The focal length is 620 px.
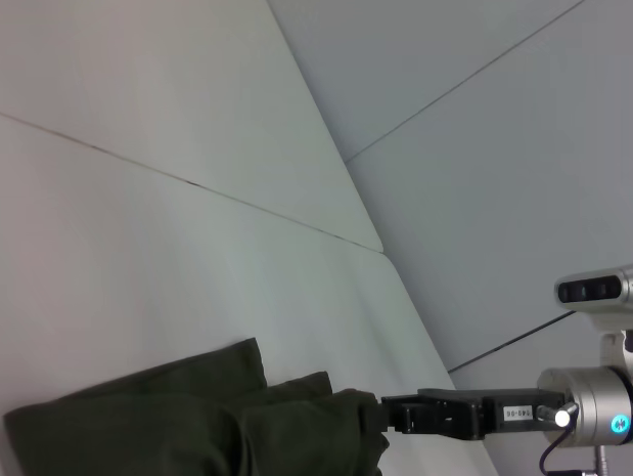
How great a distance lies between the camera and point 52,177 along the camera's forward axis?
1.329ft

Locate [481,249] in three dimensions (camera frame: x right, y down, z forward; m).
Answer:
(0.239, 0.016, 0.908)

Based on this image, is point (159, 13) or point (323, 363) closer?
point (323, 363)

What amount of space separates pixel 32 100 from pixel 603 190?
0.71m

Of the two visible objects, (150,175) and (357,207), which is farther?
(357,207)

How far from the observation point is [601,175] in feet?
2.78

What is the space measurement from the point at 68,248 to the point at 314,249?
368mm

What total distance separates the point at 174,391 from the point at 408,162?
0.67 metres

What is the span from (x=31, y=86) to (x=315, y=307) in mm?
331

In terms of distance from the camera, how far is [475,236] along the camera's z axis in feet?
3.00

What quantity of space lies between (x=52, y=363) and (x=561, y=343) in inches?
27.54

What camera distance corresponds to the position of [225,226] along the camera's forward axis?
564mm

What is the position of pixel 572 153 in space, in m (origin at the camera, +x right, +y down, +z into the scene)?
(0.352, -0.117, 0.869)

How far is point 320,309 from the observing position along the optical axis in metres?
0.64

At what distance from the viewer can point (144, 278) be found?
1.400 ft

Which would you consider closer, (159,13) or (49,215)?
(49,215)

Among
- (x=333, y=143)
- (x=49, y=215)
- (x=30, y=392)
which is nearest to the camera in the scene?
(x=30, y=392)

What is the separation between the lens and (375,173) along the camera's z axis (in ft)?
3.29

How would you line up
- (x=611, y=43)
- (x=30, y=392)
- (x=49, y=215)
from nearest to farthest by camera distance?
1. (x=30, y=392)
2. (x=49, y=215)
3. (x=611, y=43)

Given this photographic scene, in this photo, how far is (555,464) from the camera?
82.8cm

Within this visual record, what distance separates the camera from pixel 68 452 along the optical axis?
11.48 inches

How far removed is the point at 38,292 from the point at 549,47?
0.80m

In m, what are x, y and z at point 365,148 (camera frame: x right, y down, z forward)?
(0.080, -0.146, 1.019)
